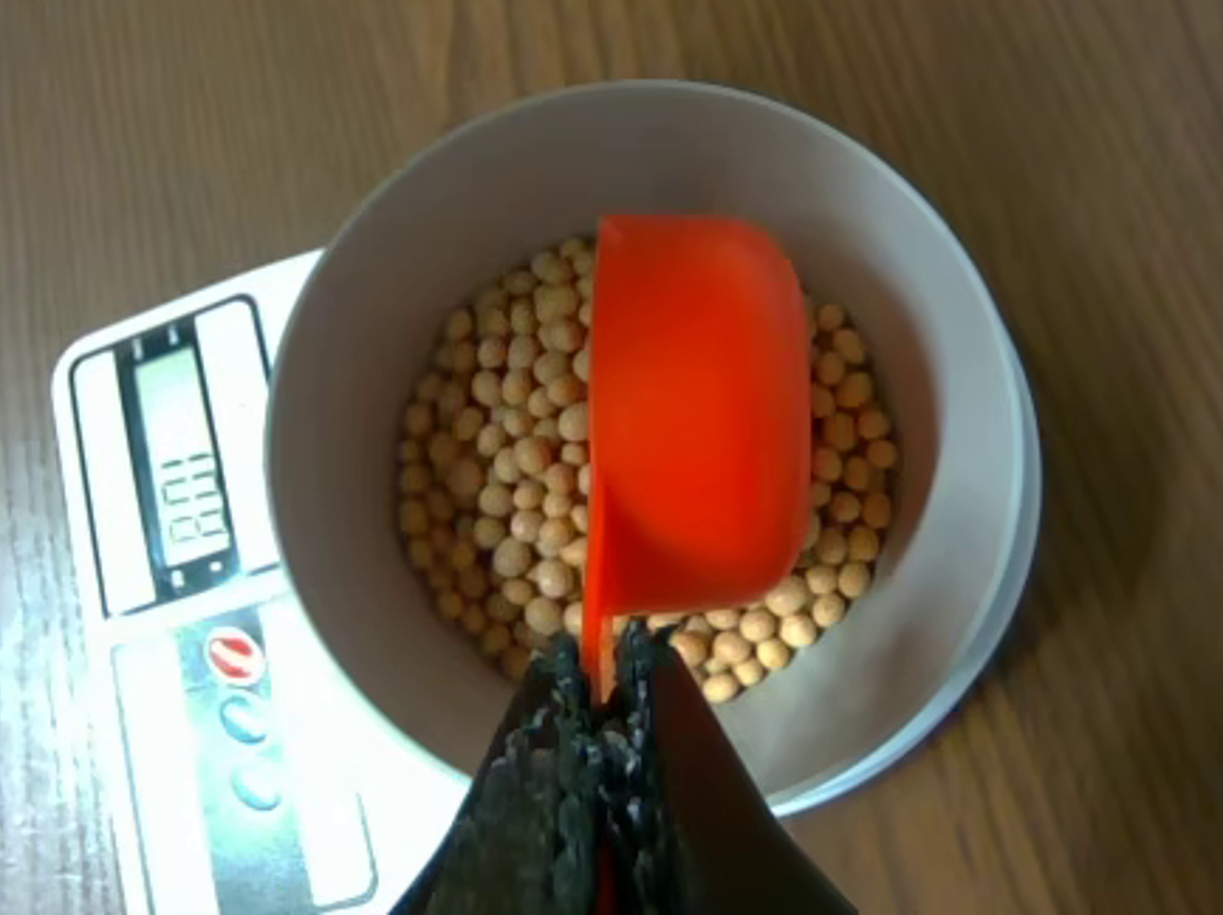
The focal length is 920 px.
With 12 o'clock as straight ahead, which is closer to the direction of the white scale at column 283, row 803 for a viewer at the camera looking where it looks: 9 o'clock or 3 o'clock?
9 o'clock
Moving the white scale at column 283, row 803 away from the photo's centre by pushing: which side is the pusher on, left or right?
right
